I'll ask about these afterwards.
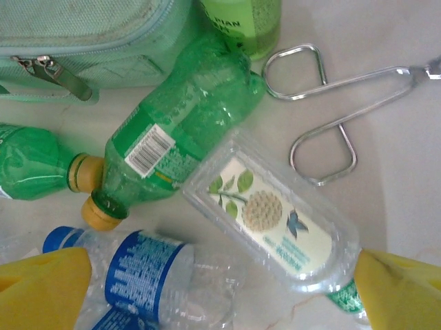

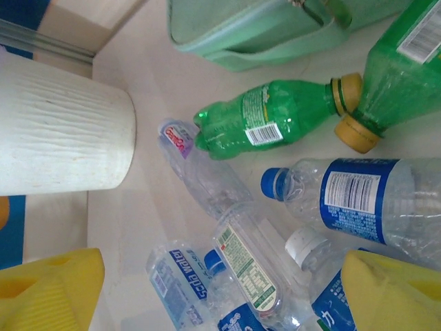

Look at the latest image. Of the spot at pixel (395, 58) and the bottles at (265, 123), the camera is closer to the spot at pixel (395, 58).
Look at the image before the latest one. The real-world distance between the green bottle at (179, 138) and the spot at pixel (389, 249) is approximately seven inches.
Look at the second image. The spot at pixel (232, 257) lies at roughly ten inches from the camera.
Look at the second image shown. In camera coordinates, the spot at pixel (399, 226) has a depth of six inches.
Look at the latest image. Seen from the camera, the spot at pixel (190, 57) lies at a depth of sixteen inches.
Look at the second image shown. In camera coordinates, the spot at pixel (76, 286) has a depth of three inches.
